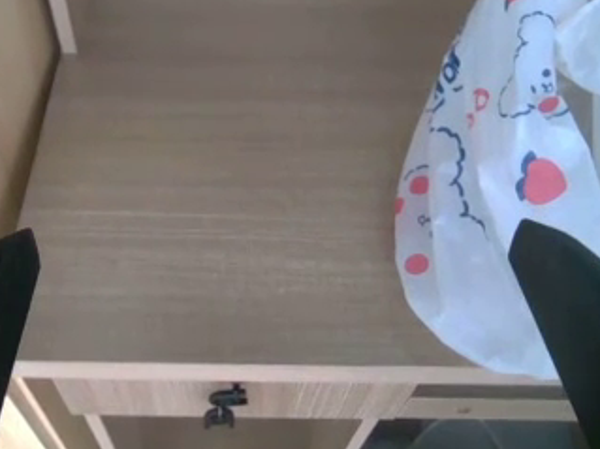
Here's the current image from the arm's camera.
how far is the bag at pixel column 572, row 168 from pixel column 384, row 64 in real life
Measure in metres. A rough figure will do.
Close to 0.30 m.
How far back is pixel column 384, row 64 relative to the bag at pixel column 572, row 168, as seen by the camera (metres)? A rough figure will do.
by 0.26 m
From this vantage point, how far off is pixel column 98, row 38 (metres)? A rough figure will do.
About 0.62 m.
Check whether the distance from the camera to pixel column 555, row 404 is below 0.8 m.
Yes.
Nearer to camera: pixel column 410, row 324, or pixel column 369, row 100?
Pixel column 410, row 324 is closest.
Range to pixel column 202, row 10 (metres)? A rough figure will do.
I'd say 0.67 m.
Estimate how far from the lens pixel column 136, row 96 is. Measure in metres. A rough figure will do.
Pixel column 136, row 96 sits about 0.58 m away.
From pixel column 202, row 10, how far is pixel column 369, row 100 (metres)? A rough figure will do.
approx 0.21 m
